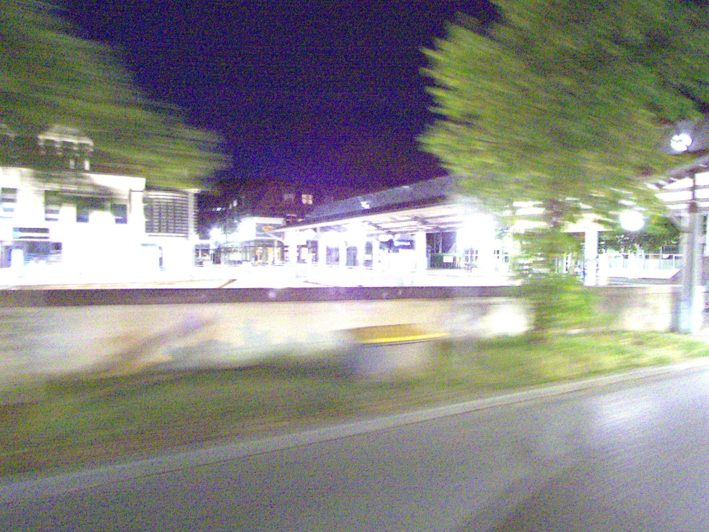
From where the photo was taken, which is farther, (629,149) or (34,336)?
(629,149)

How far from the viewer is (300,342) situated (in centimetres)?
658

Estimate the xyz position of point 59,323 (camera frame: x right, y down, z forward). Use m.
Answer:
(-3.40, 0.64, 5.14)

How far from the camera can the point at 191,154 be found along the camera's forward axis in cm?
485

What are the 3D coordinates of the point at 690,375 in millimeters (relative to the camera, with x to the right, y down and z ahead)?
(4801, 1495, 6536)

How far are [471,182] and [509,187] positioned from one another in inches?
52.5

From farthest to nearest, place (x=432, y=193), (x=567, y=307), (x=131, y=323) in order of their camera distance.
(x=432, y=193)
(x=567, y=307)
(x=131, y=323)

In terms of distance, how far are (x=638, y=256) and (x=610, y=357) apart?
46720 mm

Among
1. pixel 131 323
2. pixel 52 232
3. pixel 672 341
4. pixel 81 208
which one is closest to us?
pixel 81 208

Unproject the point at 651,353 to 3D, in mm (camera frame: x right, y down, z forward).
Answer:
(4858, 1374, 7471)

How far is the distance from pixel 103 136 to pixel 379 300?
4603mm

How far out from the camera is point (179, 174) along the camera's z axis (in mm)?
4712

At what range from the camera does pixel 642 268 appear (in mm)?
46145

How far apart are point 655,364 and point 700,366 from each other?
0.93 meters

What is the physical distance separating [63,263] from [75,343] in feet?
92.9

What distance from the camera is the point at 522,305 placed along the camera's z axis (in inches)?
344

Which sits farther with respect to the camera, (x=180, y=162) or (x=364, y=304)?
(x=364, y=304)

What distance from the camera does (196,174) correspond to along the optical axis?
4853 millimetres

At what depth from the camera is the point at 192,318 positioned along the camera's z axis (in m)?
5.48

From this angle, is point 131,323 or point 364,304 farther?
point 364,304

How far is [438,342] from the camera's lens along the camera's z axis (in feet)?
25.0

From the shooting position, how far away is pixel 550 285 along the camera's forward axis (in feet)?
23.9

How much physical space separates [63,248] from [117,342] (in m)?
28.4
